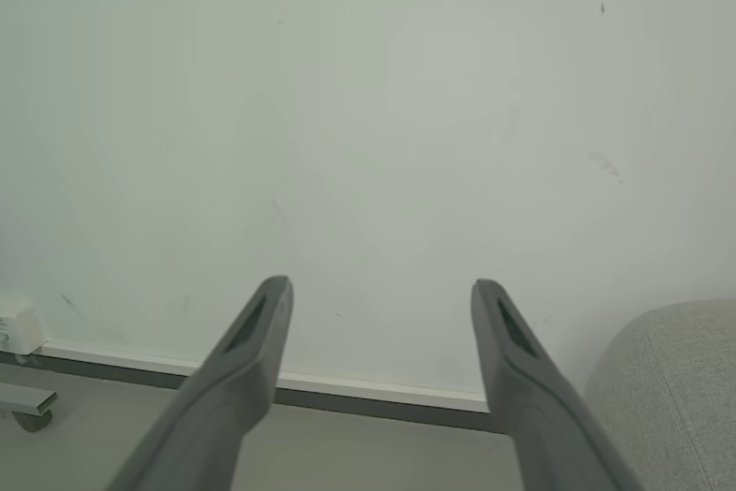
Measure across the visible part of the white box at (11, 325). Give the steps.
True size ≈ 10.8 cm
Opposite edges: (2, 301), (23, 353)
Size in the image = sqrt((23 - 2)^2 + (353 - 301)^2) = 56 px
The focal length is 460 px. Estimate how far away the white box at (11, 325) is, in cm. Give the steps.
Distance from the camera = focal length * true size / size in the image = 460 * 10.8 / 56 = 88.7 cm
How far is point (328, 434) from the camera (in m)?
0.743
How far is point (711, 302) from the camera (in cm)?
43.3
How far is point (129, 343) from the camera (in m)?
0.841
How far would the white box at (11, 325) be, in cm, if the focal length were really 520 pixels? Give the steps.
Distance from the camera = focal length * true size / size in the image = 520 * 10.8 / 56 = 100.3 cm
